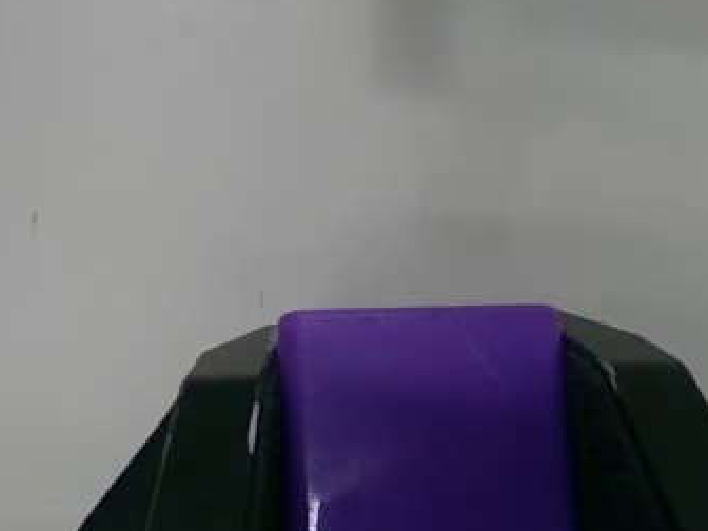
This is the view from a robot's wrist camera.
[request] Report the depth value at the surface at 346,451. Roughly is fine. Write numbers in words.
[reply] Seventy-eight millimetres.
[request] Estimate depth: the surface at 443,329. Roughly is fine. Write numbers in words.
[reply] Eighty-one millimetres.
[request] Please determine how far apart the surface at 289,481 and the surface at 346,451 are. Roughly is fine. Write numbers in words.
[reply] Six millimetres.
